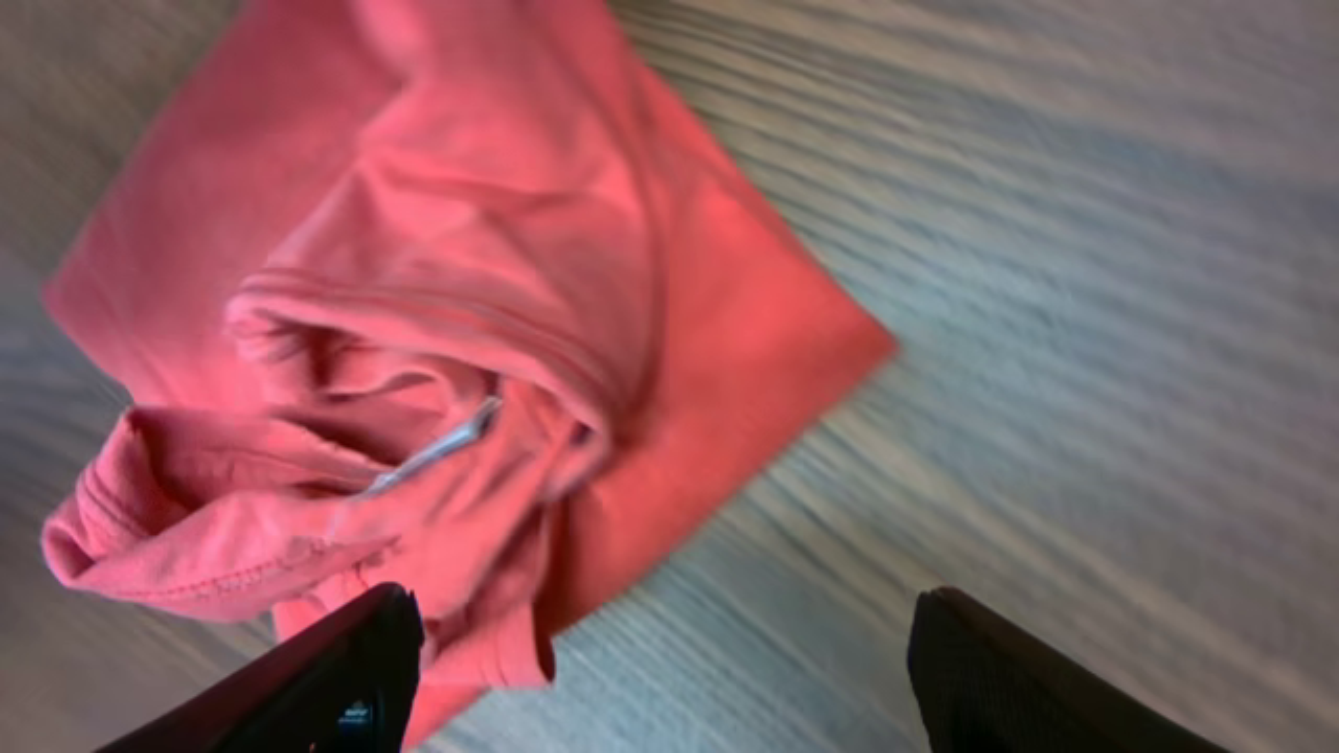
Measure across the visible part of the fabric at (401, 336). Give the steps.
Actual size ≈ 20.2 cm
Endpoints: (126, 599), (664, 88)
Apparent size = √((664 − 126)² + (599 − 88)²) = 742 px
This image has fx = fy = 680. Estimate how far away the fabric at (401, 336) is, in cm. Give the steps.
Distance = focal length × actual size / apparent size = 680 × 20.2 / 742 = 18.5 cm
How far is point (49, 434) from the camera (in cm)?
29.3
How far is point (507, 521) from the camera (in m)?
0.169
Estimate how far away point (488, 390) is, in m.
0.170
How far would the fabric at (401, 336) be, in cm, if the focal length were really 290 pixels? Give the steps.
Distance = focal length × actual size / apparent size = 290 × 20.2 / 742 = 7.9 cm
